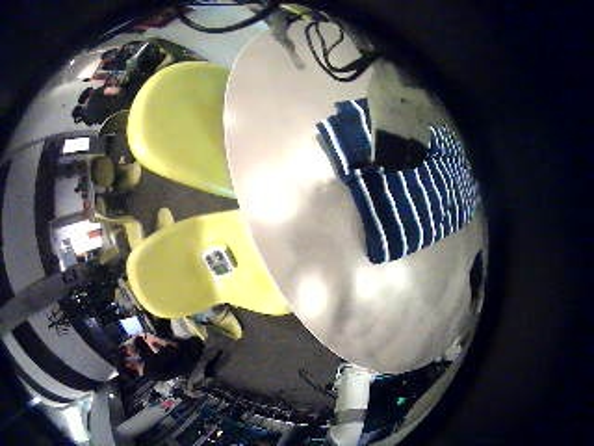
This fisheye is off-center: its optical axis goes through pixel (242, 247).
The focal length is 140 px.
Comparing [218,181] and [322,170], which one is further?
[218,181]

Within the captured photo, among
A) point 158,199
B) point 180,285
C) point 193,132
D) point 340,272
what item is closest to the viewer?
point 340,272

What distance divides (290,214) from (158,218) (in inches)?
73.99

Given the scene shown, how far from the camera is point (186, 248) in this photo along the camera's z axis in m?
0.646

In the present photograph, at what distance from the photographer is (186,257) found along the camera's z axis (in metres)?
0.661

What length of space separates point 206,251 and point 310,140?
64.3 centimetres

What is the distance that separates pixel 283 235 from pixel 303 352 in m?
1.544

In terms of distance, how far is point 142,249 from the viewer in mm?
469

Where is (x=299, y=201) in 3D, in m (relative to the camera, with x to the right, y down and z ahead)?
(0.072, -0.057, 0.161)

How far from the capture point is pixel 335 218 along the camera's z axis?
14.5 cm

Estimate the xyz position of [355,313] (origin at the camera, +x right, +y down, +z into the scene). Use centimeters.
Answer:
(16.7, 9.7, 15.6)

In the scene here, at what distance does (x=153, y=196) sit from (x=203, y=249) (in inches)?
62.19

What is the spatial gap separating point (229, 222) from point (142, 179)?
212.1 centimetres

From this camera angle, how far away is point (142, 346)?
1.173 meters

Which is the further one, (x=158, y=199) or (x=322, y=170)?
(x=158, y=199)

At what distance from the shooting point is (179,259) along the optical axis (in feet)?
2.063

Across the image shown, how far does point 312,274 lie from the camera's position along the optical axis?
0.584 feet

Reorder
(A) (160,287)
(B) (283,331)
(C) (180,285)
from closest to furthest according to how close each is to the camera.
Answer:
(A) (160,287), (C) (180,285), (B) (283,331)

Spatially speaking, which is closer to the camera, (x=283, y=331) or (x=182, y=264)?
(x=182, y=264)

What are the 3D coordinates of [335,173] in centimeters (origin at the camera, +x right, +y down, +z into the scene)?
(10.8, -8.5, 13.0)

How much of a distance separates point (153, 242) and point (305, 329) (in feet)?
4.318

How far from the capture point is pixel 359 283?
14.6 cm

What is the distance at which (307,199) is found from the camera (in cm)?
15.6
